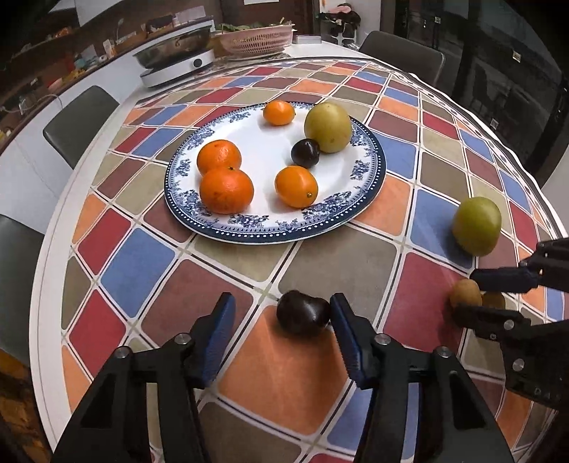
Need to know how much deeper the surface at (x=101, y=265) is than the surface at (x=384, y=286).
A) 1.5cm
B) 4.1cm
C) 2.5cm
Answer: C) 2.5cm
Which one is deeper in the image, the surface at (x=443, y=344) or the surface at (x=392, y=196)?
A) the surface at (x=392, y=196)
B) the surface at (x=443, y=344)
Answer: A) the surface at (x=392, y=196)
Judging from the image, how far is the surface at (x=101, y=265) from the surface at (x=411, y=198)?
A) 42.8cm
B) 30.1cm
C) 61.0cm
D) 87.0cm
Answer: B) 30.1cm
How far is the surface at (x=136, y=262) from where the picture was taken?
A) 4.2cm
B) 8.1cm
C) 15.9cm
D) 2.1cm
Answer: C) 15.9cm
